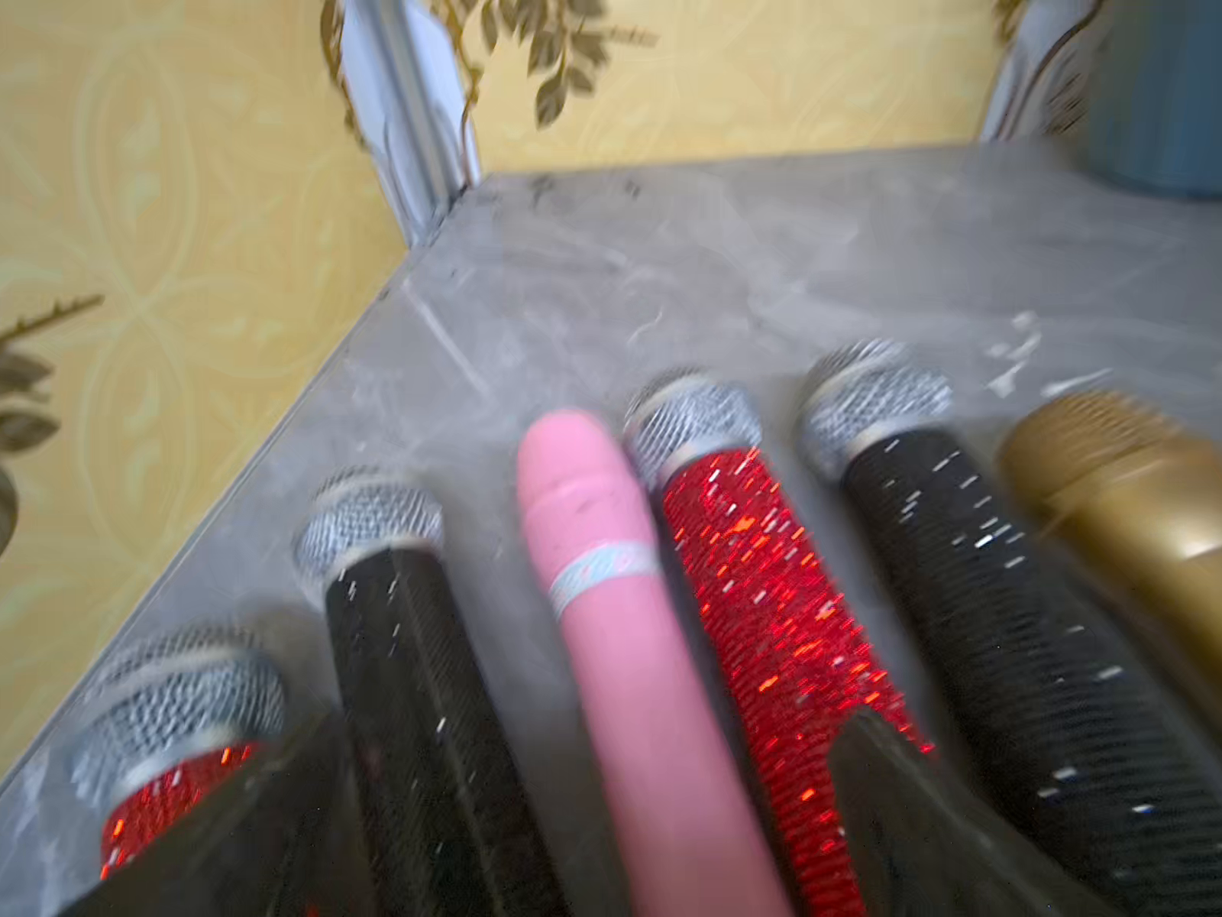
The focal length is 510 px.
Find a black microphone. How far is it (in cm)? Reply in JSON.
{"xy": [1097, 781], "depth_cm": 10.5}
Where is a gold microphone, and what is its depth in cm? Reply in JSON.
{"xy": [1123, 485], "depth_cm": 14.4}
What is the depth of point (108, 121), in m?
0.250
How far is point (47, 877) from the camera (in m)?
0.155
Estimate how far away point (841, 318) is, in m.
0.274
